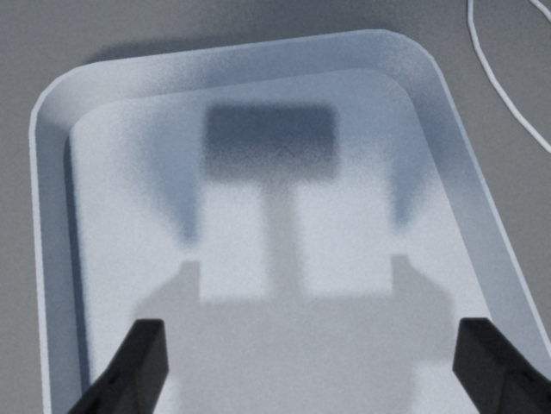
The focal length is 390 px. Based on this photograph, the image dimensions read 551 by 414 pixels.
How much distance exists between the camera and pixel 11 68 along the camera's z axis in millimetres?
190

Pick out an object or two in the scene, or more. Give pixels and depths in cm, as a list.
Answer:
- tray (269, 228): 17.5 cm

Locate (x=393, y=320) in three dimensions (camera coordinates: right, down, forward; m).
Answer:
(0.051, 0.049, 0.168)

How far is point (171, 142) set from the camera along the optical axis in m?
0.183

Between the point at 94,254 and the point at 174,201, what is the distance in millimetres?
40

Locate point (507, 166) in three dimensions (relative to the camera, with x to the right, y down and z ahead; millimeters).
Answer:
(120, -21, 200)

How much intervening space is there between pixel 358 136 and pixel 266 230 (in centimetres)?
6.7

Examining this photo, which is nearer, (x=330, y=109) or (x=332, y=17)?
(x=330, y=109)

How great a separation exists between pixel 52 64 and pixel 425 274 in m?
0.206

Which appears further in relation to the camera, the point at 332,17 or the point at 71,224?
the point at 332,17

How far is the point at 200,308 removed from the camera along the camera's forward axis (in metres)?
0.162

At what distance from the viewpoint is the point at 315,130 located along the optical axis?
0.630ft

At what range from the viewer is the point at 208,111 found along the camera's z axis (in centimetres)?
18.9

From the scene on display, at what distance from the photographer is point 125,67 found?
6.54 inches

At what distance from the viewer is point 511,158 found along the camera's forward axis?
0.201 meters

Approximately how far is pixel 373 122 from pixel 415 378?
0.394 ft

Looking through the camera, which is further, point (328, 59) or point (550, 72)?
point (550, 72)

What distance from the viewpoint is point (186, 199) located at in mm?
175
